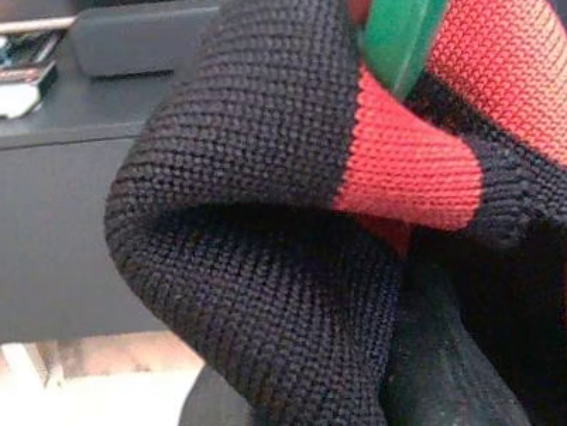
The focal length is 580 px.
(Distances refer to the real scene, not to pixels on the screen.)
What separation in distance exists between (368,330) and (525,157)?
25mm

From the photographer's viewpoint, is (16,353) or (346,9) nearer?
(346,9)

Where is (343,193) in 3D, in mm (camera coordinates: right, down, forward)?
(6, -2, 53)

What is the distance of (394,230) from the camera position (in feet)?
0.23

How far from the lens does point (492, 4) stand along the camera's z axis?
6.1 centimetres

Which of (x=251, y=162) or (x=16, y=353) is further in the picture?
(x=16, y=353)

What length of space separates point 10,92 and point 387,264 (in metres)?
0.71

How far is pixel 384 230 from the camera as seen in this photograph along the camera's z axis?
2.67 inches

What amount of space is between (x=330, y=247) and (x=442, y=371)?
0.02 meters

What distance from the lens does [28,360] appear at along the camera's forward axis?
89.4 centimetres

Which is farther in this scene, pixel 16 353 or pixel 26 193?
pixel 16 353

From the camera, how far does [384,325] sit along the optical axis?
63mm

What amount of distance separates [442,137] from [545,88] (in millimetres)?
14

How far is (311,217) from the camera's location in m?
0.06

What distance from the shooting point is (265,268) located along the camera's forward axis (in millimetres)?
56

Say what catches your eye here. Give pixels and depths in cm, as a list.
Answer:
- knit collar [258,224]: 5.8 cm

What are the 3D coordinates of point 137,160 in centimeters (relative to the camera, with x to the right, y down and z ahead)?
(-1.4, -0.5, 5.7)

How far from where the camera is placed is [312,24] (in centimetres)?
5.3
